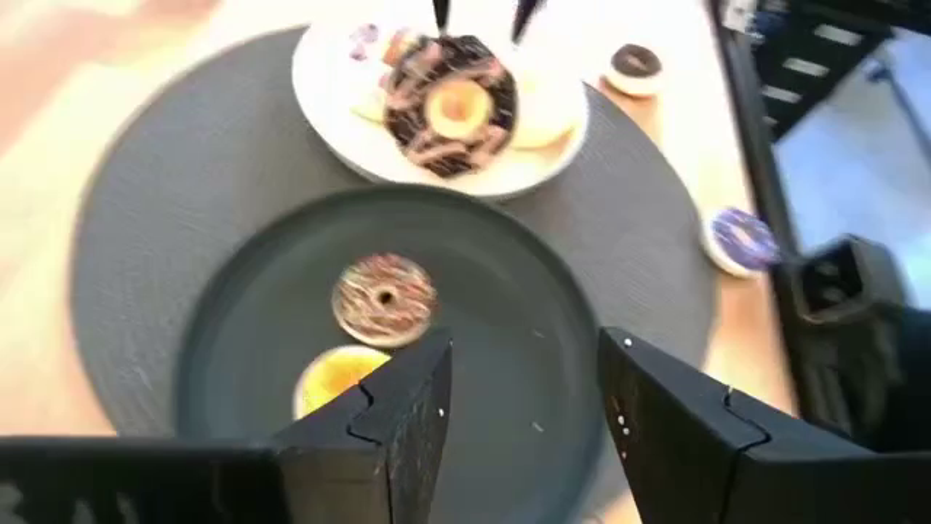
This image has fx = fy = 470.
How would the fingertips need to move, in mm along the camera axes x forward, y left, z up, to reach the purple donut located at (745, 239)? Give x, y, z. [196, -170, 37]
